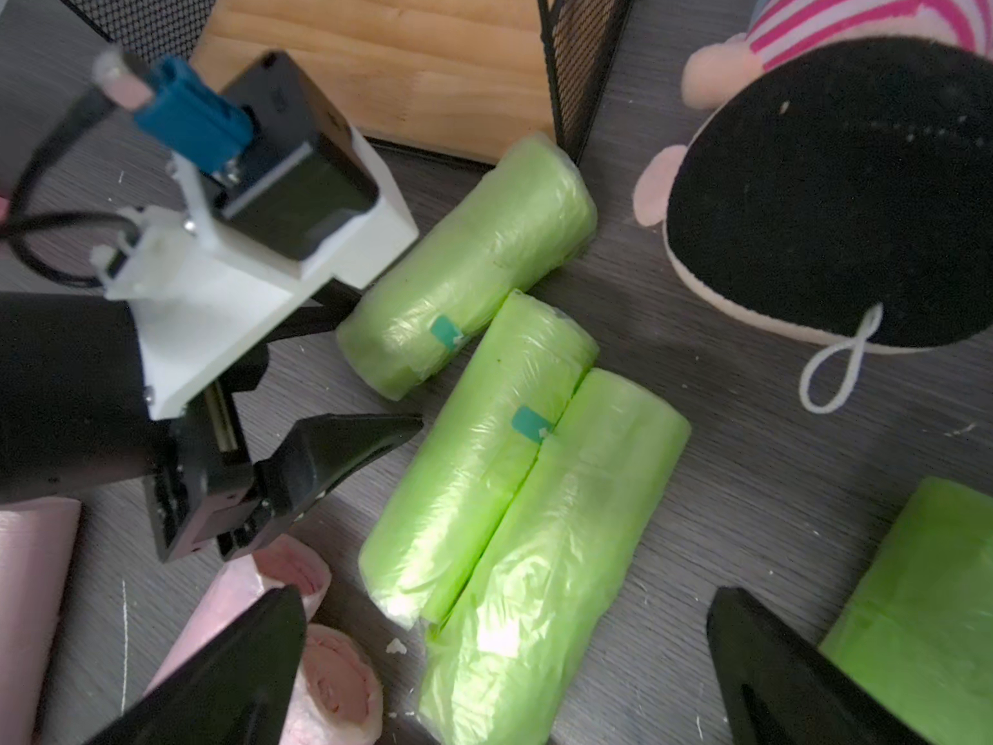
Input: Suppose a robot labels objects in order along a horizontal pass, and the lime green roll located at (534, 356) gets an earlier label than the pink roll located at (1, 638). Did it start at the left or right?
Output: Right.
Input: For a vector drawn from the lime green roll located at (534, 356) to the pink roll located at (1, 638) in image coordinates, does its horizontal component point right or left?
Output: Left.
